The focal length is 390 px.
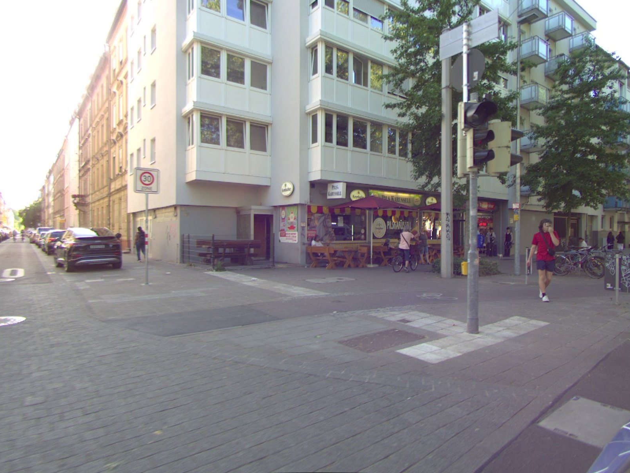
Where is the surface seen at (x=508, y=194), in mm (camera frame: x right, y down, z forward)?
(12106, -2514, 24173)

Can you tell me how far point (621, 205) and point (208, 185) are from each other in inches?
1387

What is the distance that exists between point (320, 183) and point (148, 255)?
424 inches

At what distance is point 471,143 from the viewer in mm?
5597

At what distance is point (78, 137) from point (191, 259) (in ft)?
133

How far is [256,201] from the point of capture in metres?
18.6

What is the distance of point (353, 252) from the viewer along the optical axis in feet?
52.3

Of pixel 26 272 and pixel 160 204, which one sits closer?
pixel 26 272

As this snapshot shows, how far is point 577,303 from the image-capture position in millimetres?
7744

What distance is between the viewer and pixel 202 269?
14056 millimetres

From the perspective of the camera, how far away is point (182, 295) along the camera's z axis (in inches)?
347

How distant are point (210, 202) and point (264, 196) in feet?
8.03

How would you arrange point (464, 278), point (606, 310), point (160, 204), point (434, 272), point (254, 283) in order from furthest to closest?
point (160, 204)
point (434, 272)
point (464, 278)
point (254, 283)
point (606, 310)

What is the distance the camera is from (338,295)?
879 centimetres

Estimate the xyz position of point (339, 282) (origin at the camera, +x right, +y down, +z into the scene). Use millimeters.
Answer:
(686, 1227, 10899)

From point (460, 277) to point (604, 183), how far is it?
1054cm

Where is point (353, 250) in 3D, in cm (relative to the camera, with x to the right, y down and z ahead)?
(178, 60, 1792)

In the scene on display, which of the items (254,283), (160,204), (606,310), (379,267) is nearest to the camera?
(606,310)

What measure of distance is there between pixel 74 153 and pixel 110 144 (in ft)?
85.3

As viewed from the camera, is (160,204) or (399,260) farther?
(160,204)

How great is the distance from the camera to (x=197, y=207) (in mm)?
17202

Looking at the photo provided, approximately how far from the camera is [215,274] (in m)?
12.7

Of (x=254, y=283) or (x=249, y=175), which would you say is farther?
(x=249, y=175)
